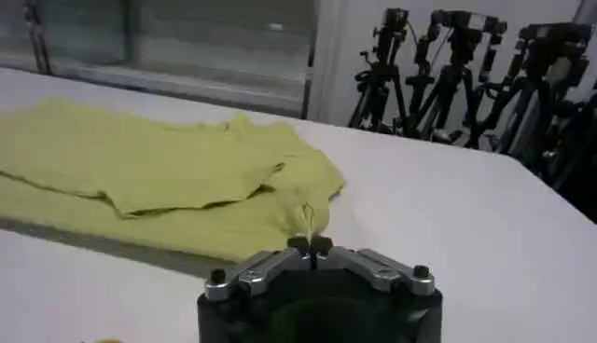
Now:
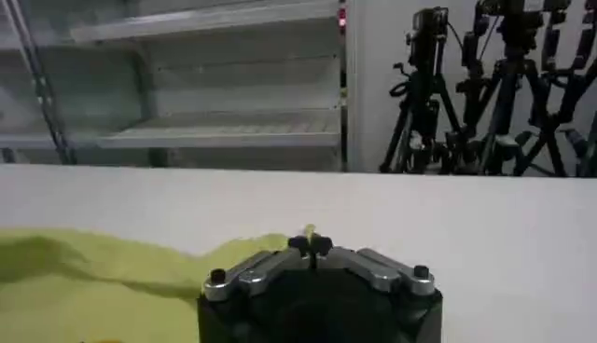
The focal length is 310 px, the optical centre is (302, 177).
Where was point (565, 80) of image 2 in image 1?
[495, 93]
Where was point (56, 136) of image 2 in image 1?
[40, 60]
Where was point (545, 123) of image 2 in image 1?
[473, 126]
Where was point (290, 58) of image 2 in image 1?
[273, 29]
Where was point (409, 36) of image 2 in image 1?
[376, 29]
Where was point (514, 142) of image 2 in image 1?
[447, 136]
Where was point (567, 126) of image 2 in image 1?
[491, 132]
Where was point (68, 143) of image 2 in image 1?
[51, 67]
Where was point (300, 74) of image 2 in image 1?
[280, 45]
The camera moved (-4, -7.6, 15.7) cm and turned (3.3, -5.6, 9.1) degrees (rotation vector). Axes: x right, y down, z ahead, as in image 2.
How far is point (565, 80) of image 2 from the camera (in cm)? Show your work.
In image 1: (495, 93)
Lens distortion: small
With the camera's turn undone = (495, 93) rotated by (-3.3, 5.6, -9.1) degrees = (520, 74)
Disparity in x = 520 - 565 = -45 px
Pixels from centre = 520 - 302 = 218 px
Depth = (focal length * move right - pixels from centre * move ahead) / disparity = (310 * (-4) - 218 * 15.7) / (-45) = (-1240 - 3422.6) / (-45) = -4662.6 / (-45) = 103.6 cm
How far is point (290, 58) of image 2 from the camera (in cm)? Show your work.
In image 1: (273, 29)
Lens distortion: small
With the camera's turn undone = (273, 29) rotated by (-3.3, 5.6, -9.1) degrees = (283, 55)
Disparity in x = 283 - 290 = -7 px, too small to triangulate
Depth: about 124.3 cm
